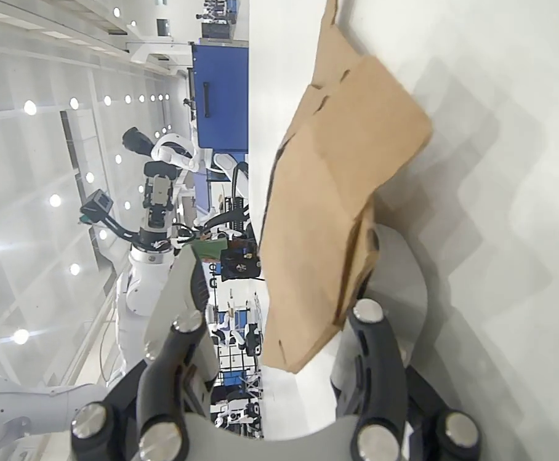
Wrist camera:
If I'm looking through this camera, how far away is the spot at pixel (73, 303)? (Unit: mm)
5271mm

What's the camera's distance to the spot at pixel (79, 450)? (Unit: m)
0.060m

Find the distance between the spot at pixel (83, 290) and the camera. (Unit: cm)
551.8cm

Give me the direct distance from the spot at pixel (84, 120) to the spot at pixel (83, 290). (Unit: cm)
337.3cm

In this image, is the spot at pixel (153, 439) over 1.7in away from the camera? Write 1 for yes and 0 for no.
1

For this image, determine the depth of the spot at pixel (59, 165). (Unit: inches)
203.3in

